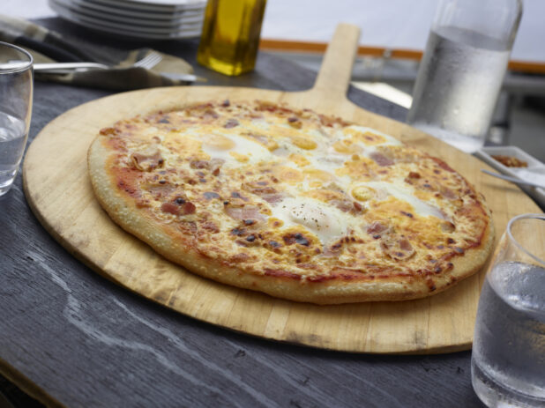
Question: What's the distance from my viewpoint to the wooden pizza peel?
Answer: ~75.4 centimetres.

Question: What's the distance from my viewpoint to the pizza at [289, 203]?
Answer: ~85.5 centimetres.

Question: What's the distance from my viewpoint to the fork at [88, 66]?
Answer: ~109.9 centimetres.

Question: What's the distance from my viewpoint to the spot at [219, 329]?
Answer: ~73.8 centimetres.

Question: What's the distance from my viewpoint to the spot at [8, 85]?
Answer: ~79.4 centimetres.

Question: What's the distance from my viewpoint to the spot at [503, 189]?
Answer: ~100.3 centimetres.

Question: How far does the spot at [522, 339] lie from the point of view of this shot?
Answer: ~65.6 centimetres.

